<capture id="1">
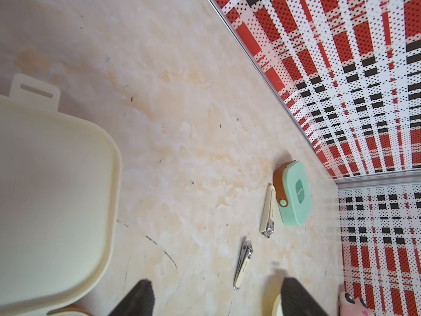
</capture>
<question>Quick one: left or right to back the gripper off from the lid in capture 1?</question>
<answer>Right.</answer>
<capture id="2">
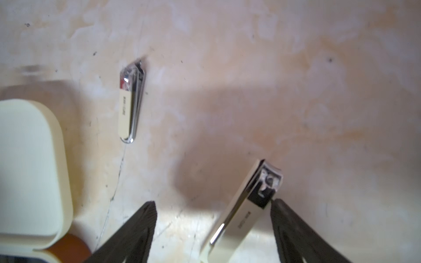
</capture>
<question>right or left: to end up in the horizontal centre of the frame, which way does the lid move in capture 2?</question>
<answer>Right.</answer>
